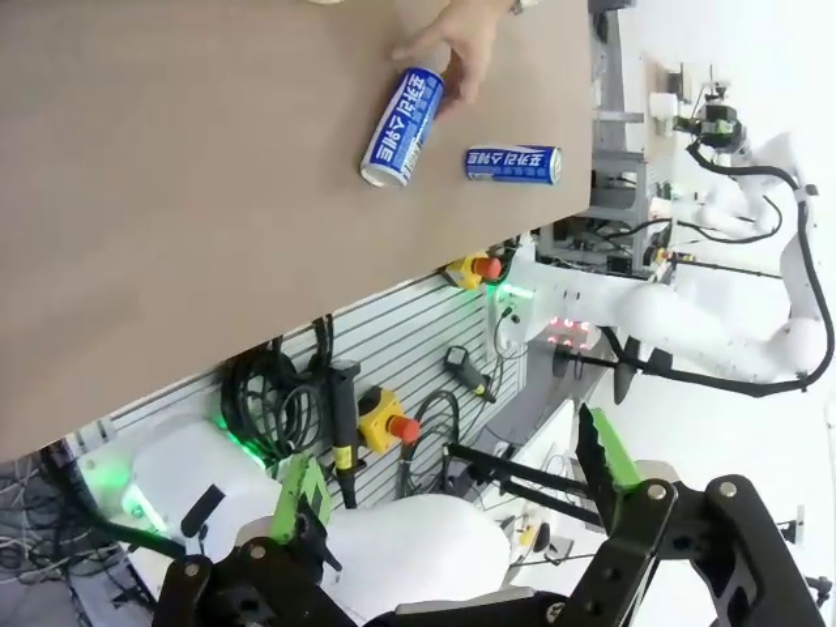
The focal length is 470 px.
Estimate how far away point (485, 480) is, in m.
1.039
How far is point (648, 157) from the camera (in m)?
2.189
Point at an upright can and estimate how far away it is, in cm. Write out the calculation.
Pixel: (514, 165)
Edges: (512, 146), (512, 182)
Apparent span = 182 − 146 = 36 px
True span ≈ 4.8 cm
Distance = focal length × true span / apparent span = 470 × 4.8 / 36 = 62.7 cm
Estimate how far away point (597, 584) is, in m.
0.073
